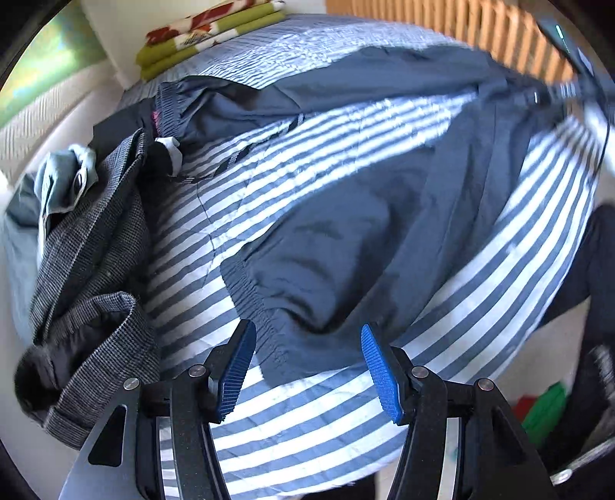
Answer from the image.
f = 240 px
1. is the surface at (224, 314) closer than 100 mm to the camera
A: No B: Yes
A
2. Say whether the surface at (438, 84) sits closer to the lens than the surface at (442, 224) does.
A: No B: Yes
A
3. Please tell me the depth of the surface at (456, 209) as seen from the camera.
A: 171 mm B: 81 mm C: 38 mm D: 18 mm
A
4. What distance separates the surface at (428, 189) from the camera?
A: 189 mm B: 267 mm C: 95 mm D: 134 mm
A
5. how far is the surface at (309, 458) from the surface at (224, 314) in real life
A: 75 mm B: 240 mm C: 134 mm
C
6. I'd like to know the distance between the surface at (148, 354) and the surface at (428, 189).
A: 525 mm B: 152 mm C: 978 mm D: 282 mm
D
